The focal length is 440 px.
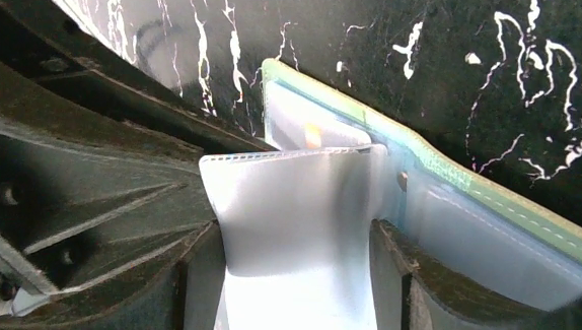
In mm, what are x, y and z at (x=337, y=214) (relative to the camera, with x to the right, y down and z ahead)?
(15, 16, 142)

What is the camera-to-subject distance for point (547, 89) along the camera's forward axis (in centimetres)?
9.1

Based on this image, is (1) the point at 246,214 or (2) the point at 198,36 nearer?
(1) the point at 246,214

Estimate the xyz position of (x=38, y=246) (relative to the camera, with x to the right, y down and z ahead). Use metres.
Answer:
(-0.072, 0.023, 0.129)

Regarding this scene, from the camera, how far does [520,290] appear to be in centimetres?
10.8

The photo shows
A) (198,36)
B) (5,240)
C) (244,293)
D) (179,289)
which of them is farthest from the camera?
(198,36)

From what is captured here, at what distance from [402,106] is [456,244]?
43 mm

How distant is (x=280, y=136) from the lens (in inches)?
7.22

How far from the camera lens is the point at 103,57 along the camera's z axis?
0.14m

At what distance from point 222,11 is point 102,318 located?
157mm

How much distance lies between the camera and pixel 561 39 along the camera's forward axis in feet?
0.28

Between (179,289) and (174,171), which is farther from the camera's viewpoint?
(174,171)

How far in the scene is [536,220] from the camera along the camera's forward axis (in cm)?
10.1

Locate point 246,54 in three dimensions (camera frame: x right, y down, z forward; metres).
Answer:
(-0.019, -0.047, 0.192)

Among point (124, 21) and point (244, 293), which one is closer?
point (244, 293)

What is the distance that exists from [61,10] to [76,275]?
3.23 inches

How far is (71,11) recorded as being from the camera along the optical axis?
46.7 cm

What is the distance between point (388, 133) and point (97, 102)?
0.294 ft

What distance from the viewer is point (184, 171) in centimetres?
12.9

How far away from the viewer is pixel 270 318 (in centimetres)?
15.8

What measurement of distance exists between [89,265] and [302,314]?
0.07 m

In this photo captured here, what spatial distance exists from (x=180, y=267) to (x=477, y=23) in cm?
8.9

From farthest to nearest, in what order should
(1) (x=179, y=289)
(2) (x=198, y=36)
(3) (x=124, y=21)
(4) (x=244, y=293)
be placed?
(3) (x=124, y=21) > (2) (x=198, y=36) > (4) (x=244, y=293) > (1) (x=179, y=289)
